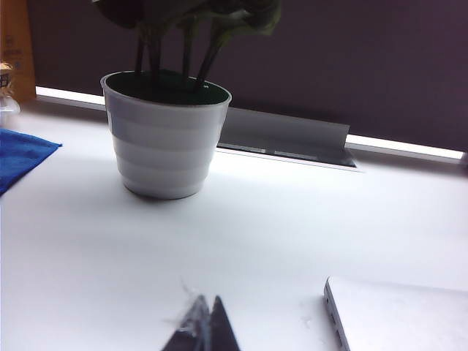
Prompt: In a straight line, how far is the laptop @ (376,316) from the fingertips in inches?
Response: 9.7 in

